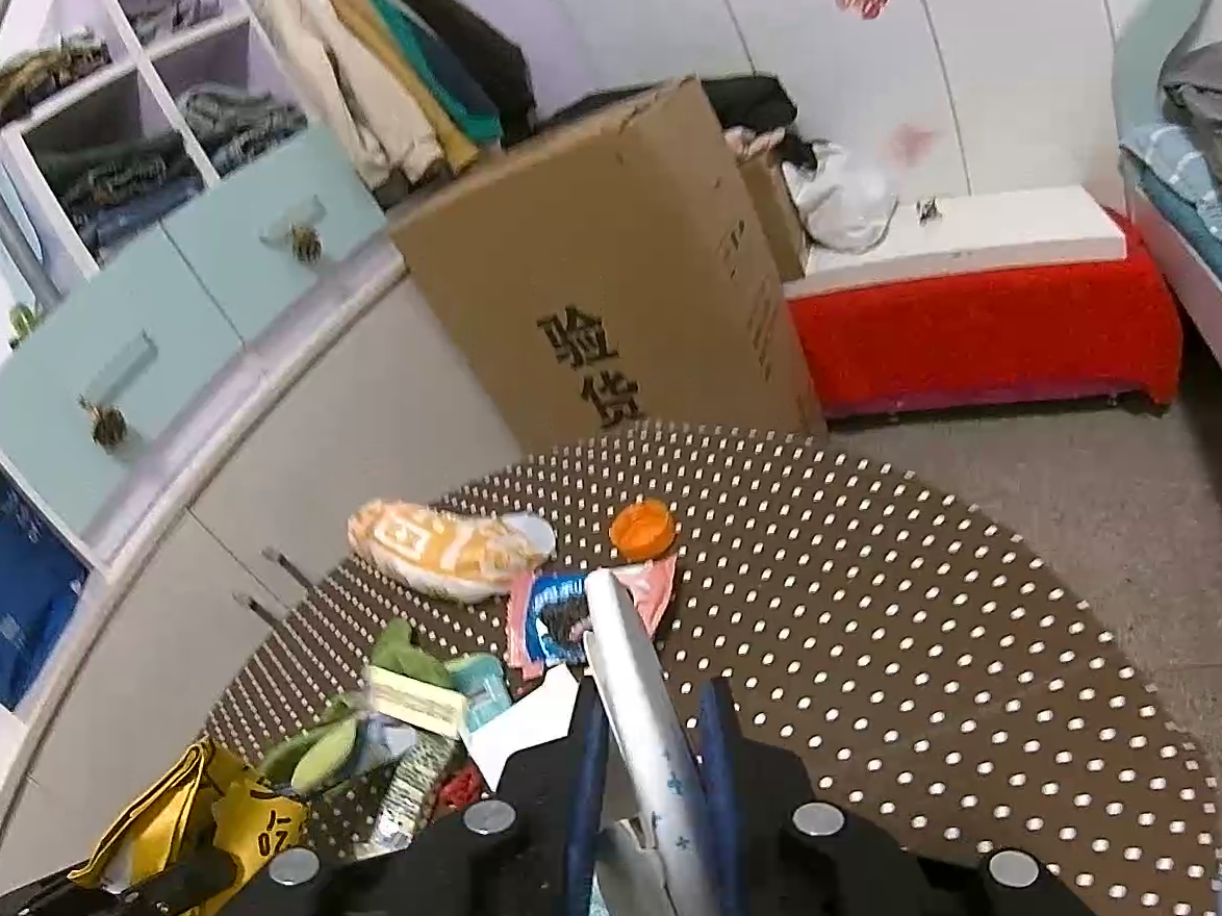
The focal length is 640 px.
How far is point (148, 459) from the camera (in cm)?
64.2
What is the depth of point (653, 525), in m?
0.304
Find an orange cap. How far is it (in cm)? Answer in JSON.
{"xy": [641, 531], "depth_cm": 30.3}
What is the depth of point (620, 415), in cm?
100.8
